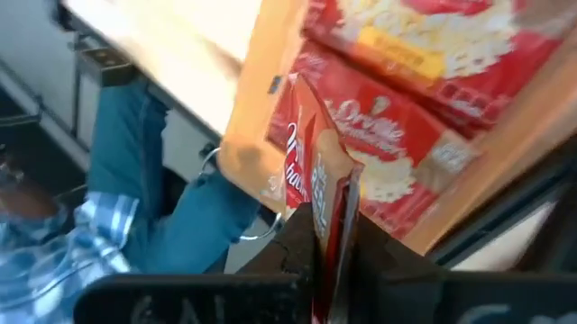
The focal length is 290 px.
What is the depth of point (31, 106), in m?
2.454
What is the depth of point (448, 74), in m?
0.199
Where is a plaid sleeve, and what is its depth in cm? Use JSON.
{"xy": [106, 211], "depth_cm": 79.4}
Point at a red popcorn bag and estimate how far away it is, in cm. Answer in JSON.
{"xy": [462, 49], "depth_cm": 19.2}
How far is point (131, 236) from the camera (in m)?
0.790
